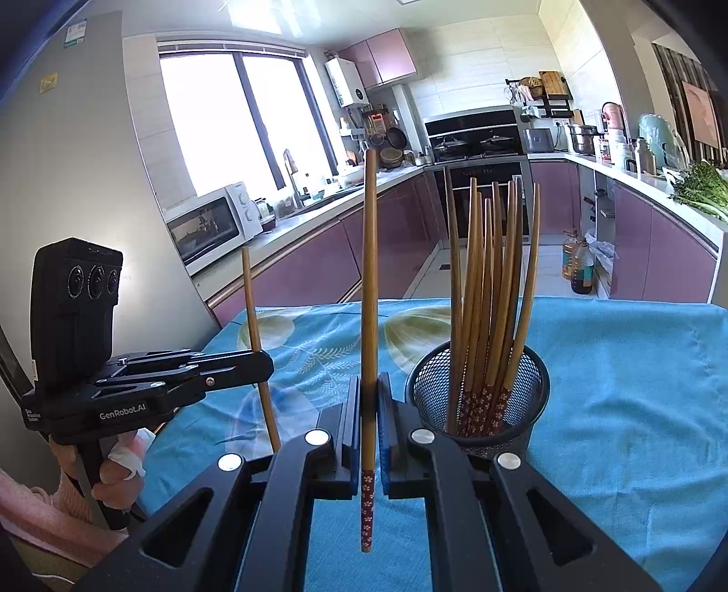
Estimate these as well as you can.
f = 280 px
> Check whether point (376, 136) lies at a greater depth than point (356, 455).
Yep.
> For this image, determine the depth of point (148, 349). Roughly is fine.
45 cm.
> Verify: point (566, 169) has smaller depth from the camera than point (225, 342).
Nope.
> whether point (318, 273) is farther from the viewer than point (224, 415)
Yep.
> Calculate the distance from point (224, 415) to point (318, 273). Roughly is fine.
80 cm.
